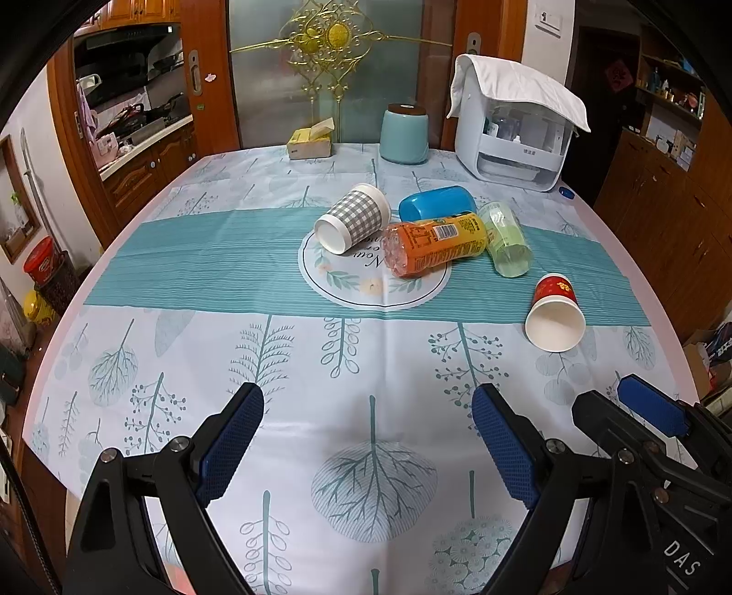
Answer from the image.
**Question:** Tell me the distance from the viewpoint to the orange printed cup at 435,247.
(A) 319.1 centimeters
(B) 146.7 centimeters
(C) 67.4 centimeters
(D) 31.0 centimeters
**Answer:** (D)

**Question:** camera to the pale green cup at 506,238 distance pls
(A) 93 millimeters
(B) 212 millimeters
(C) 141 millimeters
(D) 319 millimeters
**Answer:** (D)

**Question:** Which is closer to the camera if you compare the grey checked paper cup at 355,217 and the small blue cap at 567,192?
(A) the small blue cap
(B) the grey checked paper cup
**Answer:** (B)

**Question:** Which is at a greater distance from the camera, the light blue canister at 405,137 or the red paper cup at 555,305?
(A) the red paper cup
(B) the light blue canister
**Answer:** (B)

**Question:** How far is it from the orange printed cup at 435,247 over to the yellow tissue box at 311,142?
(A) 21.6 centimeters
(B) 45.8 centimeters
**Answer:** (B)

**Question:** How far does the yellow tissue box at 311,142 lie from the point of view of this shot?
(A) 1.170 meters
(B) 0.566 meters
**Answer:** (B)

